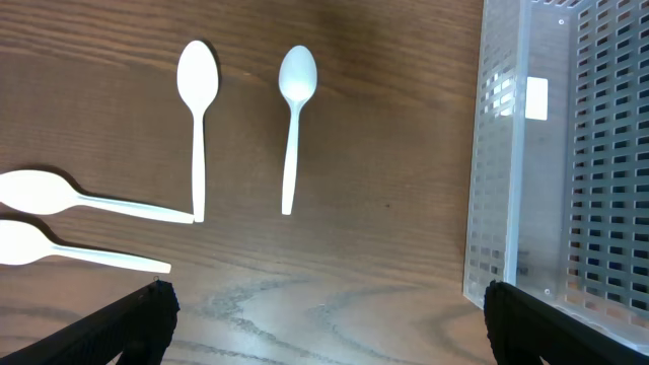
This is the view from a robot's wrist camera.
How much does the wrist need to advance for the fingertips to be even with the container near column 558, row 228? Report lengths in millimetres. No need to be exact.
=> 216 mm
How much does the wrist need to advance for the fingertips to be even with the white plastic spoon near column 25, row 244? Report lengths in millimetres. No need to be exact.
=> 164 mm
Where is the white plastic spoon near column 25, row 244 left-right relative to the gripper fingers, and how far? Report lengths in millimetres. No need to be exact.
=> left: 267 mm
Relative to the hand, does the container fall on the left or right?
=> right
